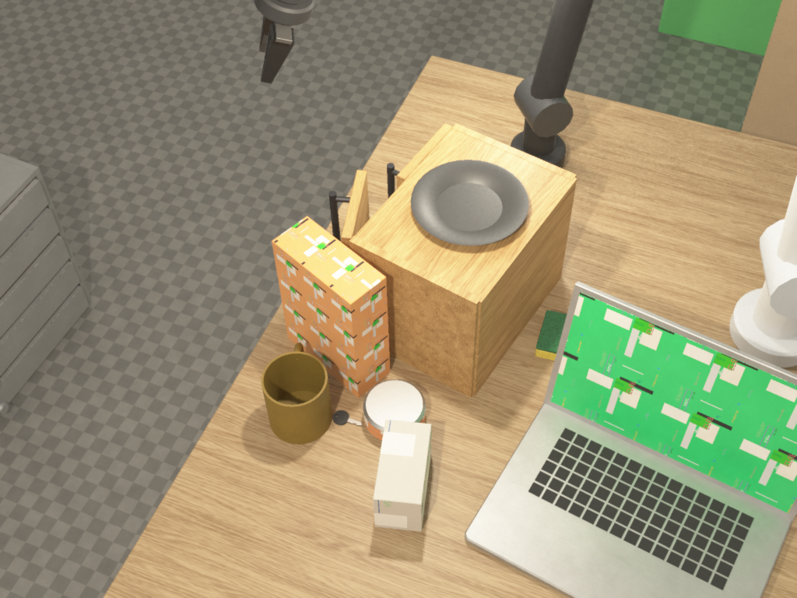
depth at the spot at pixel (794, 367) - 151cm
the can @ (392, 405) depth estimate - 144cm
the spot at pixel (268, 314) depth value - 268cm
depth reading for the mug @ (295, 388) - 149cm
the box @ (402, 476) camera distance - 133cm
